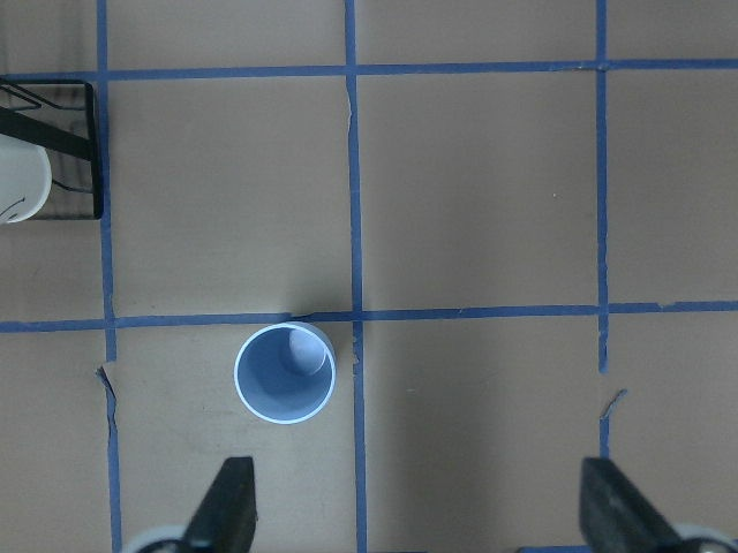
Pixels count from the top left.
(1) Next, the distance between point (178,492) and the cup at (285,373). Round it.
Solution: That's roughly 0.16 meters.
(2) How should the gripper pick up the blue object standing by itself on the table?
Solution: Grasp it gently by its rim or sides, without squeezing hard enough to deform it or tipping it over.
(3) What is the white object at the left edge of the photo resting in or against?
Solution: A black wire rack
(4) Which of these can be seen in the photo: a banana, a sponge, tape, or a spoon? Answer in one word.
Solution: Tape
